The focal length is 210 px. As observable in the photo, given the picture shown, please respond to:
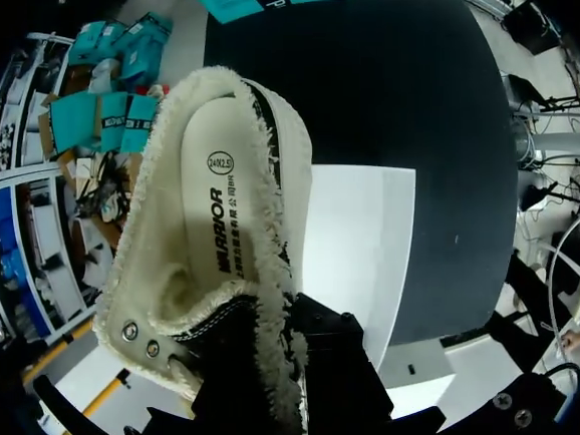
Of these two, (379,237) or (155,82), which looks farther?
(155,82)

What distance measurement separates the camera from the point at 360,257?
0.36m

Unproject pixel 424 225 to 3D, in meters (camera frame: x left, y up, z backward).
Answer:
(-0.243, -0.013, -0.328)

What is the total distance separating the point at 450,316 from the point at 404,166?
36.4cm

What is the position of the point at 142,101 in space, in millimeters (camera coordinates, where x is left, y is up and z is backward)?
(815, 648, -838)

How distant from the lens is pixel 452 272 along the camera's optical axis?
1.092ft

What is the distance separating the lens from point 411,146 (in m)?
0.31

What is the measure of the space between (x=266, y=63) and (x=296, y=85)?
78mm

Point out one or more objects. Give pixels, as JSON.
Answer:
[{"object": "shoe", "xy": [149, 276]}, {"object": "insole", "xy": [213, 215]}]

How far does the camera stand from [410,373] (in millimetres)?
621

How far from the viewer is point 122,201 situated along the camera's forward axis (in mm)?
1157

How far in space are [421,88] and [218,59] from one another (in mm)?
398

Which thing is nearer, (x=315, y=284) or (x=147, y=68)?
(x=315, y=284)

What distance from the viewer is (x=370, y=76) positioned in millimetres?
292

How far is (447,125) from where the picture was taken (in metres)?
0.28

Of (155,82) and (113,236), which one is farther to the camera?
(113,236)

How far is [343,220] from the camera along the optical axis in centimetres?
35.0

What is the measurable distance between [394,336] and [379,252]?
0.733 feet
